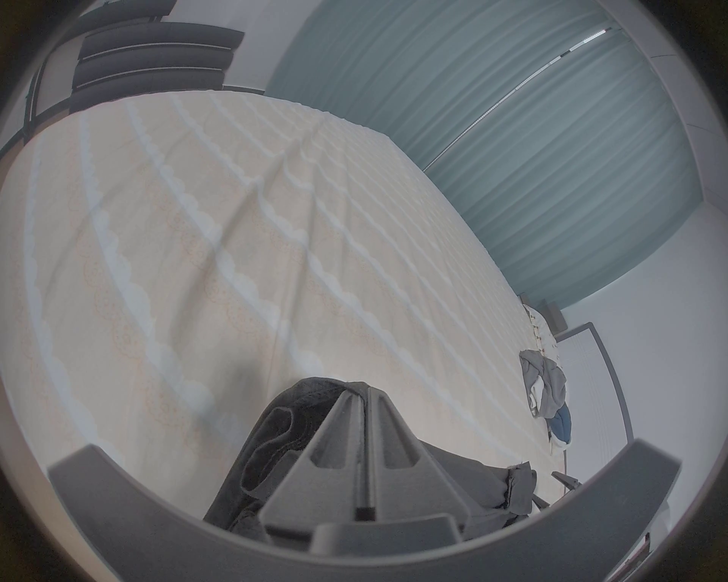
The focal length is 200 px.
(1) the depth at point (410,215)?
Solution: Roughly 43.7 centimeters
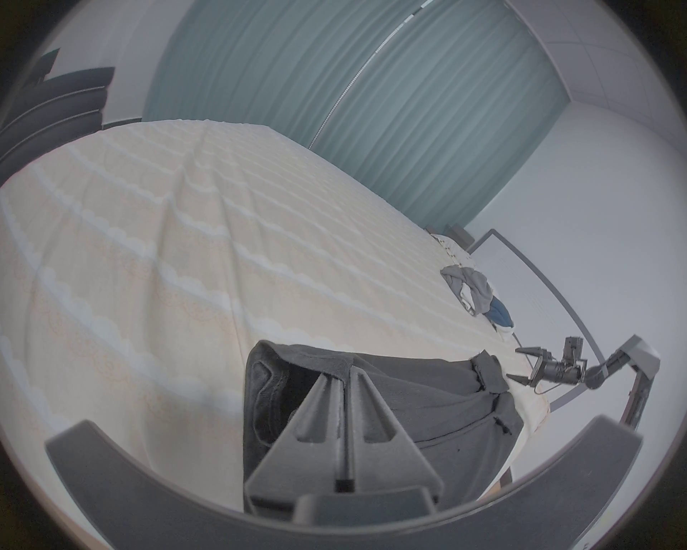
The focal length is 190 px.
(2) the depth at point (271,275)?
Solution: Roughly 19.8 centimeters
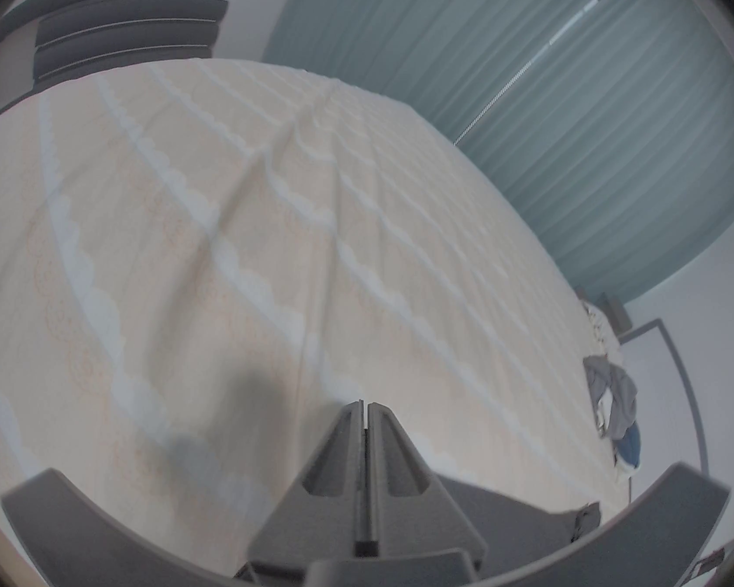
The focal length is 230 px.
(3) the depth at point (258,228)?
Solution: Roughly 13.4 centimeters
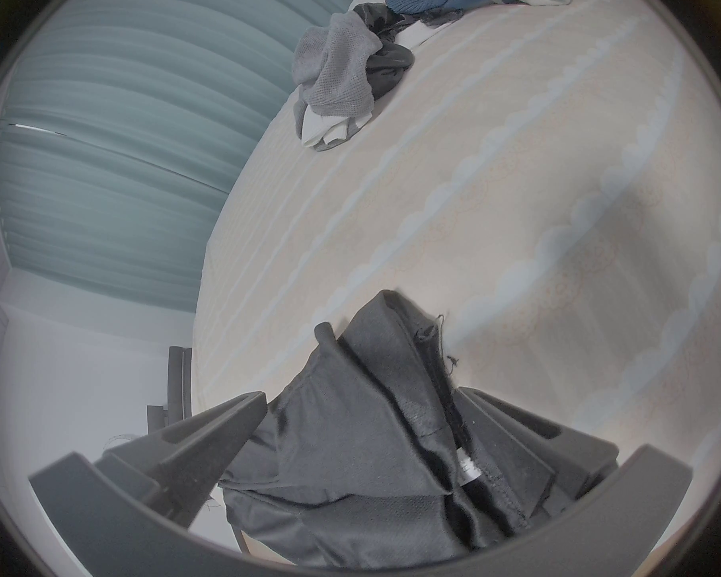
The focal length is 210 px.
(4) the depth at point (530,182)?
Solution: Roughly 9.3 centimeters
